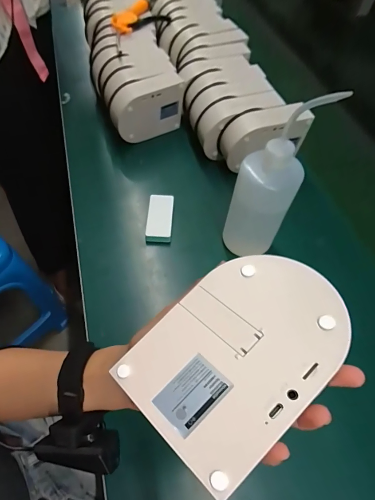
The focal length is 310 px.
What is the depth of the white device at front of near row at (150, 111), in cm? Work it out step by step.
Edges: (109, 115), (184, 90)
Physical size ≈ 15.3 cm
Size in pixels = √((184 - 109)² + (115 - 90)²) = 79 px
Distance = focal length × physical size / size in pixels = 310 × 15.3 / 79 = 60.0 cm
